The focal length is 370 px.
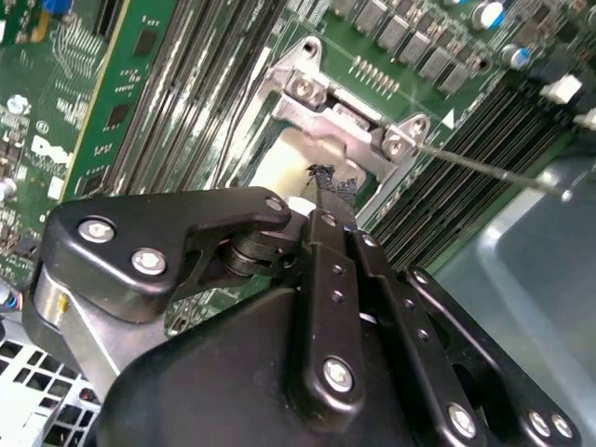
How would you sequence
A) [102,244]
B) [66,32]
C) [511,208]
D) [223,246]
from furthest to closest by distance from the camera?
[511,208] → [66,32] → [223,246] → [102,244]

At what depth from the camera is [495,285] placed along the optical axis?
16.5cm

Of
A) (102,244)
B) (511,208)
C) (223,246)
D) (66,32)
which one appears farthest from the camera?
(511,208)

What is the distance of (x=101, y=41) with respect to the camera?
0.463 ft

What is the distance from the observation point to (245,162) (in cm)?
16.3

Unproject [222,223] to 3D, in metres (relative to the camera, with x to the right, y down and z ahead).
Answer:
(-0.019, 0.000, 0.094)

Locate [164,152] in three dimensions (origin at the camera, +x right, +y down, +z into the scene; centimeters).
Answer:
(-5.8, -3.0, 16.2)

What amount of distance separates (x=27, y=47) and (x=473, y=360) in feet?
0.625

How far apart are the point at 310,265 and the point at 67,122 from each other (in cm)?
13.4

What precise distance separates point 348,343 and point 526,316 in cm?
11.2

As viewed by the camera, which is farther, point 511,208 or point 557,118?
point 511,208

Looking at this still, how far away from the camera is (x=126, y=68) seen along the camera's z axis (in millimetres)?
126

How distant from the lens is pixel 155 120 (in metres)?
0.154

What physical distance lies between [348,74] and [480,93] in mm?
55

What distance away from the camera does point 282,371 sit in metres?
0.067

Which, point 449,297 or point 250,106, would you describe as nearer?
point 449,297

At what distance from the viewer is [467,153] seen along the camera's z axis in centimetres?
16.3

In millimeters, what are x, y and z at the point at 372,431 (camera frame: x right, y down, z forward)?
(13, 37, 64)

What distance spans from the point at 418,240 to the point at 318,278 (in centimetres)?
11.5

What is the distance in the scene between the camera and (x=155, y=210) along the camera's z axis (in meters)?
0.084

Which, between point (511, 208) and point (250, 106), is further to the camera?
point (511, 208)

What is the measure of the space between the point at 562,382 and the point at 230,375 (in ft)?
0.400

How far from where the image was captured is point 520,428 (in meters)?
0.077
